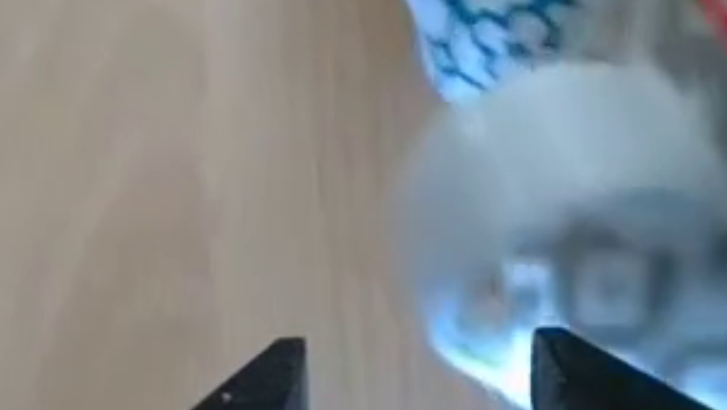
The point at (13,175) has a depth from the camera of 6.7 in.
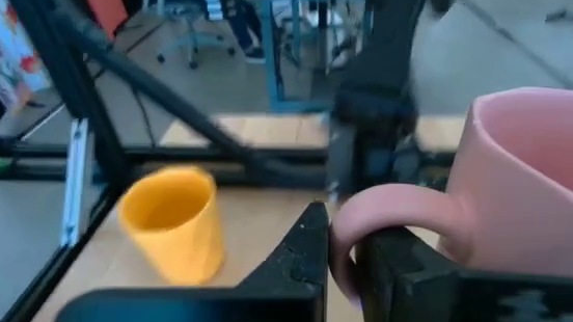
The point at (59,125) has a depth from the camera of 90.7 in.
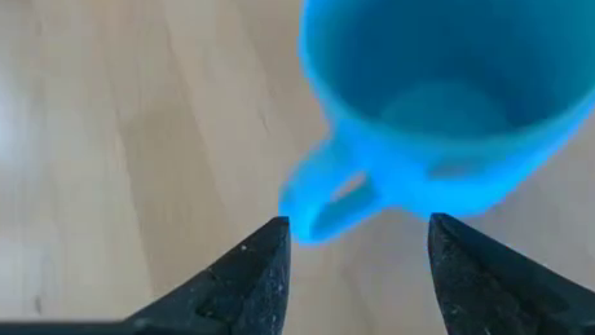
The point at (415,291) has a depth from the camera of 7.0 in.
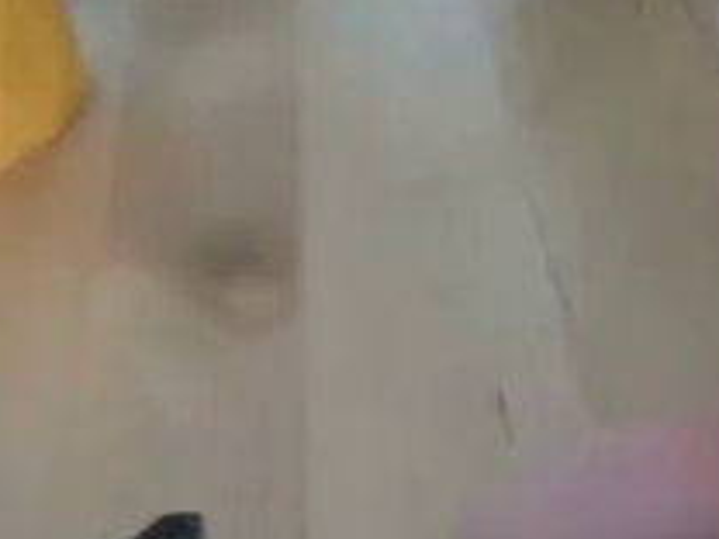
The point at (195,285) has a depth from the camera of 9.1 in.
